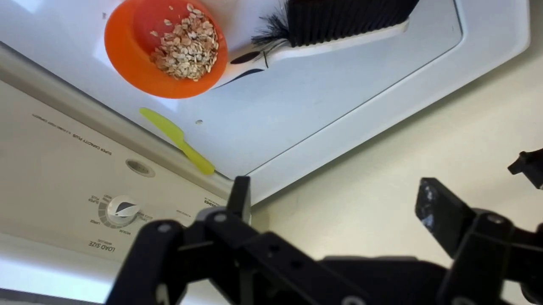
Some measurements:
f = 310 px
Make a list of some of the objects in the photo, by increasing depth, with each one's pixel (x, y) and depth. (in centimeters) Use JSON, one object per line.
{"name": "orange bowl", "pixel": [129, 43], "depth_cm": 34.7}
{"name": "rolled oats", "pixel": [190, 51], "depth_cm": 35.3}
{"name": "black and white brush", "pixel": [301, 28], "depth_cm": 35.5}
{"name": "white washing machine", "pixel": [88, 158], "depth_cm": 40.5}
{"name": "yellow-green plastic knife", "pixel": [170, 129], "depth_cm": 46.6}

